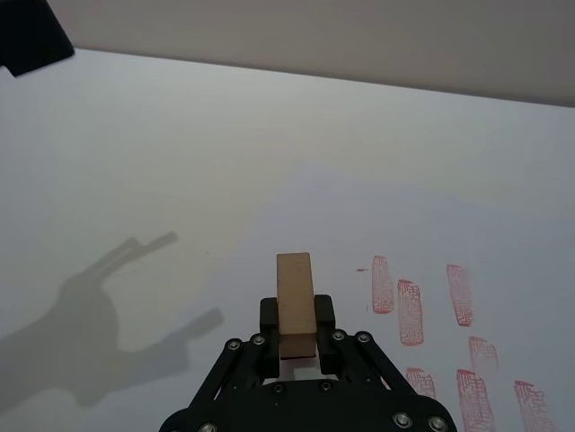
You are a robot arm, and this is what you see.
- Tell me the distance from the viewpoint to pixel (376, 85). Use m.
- Roughly 0.384 metres
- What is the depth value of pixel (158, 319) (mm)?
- Roughly 219 millimetres
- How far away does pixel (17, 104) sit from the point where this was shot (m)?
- Roughly 0.447 metres
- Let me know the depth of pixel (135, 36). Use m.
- Roughly 0.522 metres
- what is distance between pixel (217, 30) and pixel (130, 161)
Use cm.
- Roughly 23.3 centimetres
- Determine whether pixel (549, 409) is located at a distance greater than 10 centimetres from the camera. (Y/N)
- Y
